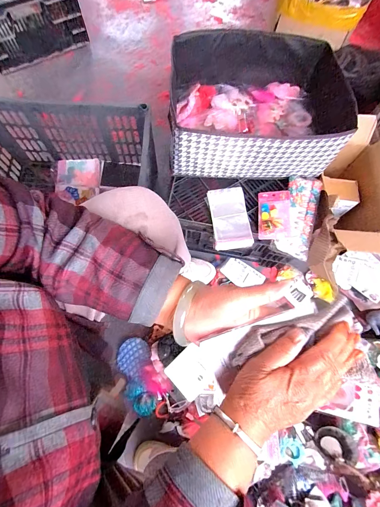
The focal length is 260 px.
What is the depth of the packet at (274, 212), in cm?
68.0
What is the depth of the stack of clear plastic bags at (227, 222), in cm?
68.3
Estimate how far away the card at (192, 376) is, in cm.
64.9
